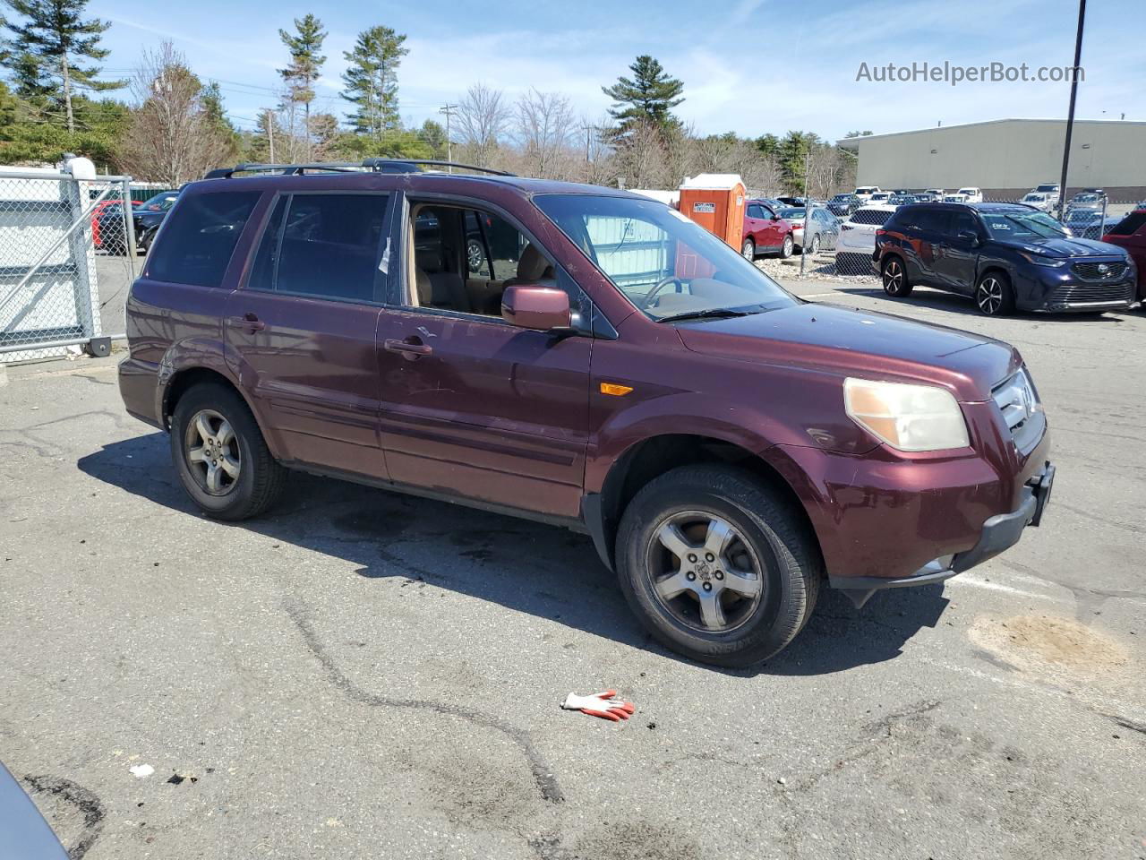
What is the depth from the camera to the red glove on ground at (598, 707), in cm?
338.1
